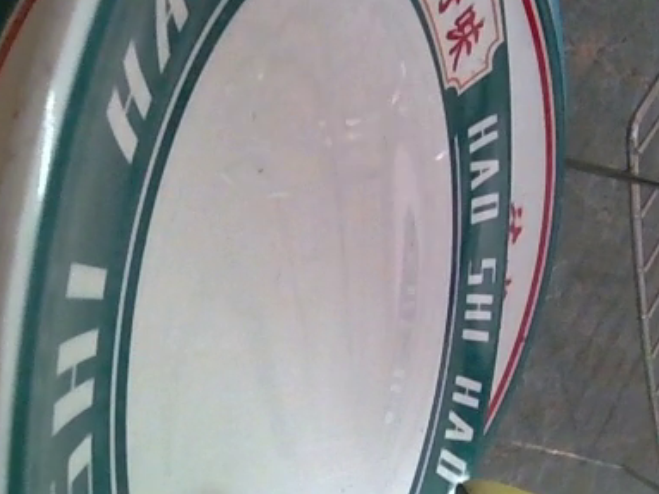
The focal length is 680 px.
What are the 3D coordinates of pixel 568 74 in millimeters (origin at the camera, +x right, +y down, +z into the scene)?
(87, -63, 255)

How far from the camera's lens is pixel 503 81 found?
180 mm

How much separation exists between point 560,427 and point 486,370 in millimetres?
144

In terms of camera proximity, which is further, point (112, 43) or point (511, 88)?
point (511, 88)

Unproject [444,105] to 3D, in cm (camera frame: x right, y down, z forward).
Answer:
(2.8, -3.4, 16.9)

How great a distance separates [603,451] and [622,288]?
0.096 m

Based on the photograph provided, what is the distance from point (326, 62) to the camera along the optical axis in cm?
13.5

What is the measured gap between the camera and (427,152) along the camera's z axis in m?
0.168

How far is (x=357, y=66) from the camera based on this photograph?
142 mm

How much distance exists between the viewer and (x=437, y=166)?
17.3 centimetres

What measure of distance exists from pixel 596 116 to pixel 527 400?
4.71 inches

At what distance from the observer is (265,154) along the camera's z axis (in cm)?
12.8

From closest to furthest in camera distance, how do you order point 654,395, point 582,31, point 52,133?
point 52,133 → point 582,31 → point 654,395

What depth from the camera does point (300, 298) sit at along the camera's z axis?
0.470 feet

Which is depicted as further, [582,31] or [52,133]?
[582,31]

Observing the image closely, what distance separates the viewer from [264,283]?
0.133 m

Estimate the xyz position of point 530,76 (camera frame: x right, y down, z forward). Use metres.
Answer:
(0.054, -0.046, 0.186)

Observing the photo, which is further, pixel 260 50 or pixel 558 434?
pixel 558 434

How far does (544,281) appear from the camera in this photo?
214mm

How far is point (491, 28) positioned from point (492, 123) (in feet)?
0.081

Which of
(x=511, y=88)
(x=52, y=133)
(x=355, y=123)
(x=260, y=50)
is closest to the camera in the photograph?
(x=52, y=133)

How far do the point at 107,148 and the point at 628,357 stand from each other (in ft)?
1.199

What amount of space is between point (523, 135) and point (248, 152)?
97mm
